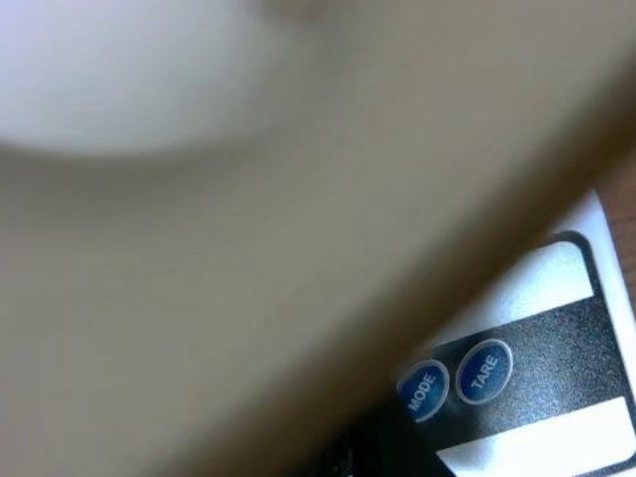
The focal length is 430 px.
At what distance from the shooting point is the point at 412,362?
92 mm

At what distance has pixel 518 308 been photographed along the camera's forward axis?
0.289 feet

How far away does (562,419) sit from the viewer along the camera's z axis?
0.09 meters

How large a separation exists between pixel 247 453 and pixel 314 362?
0.96 inches

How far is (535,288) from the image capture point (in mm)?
87

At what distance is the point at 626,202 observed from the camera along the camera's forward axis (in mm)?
102

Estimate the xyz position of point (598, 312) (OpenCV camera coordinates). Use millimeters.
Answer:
(59, 16, 87)

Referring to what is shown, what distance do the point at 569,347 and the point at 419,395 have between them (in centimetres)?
3.4

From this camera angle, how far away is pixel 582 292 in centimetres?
8.6

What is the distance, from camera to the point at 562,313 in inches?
3.44

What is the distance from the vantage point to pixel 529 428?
9.1cm

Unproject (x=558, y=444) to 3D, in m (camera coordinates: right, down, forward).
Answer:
(0.053, 0.046, 0.090)

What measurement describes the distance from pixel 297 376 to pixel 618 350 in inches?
2.74
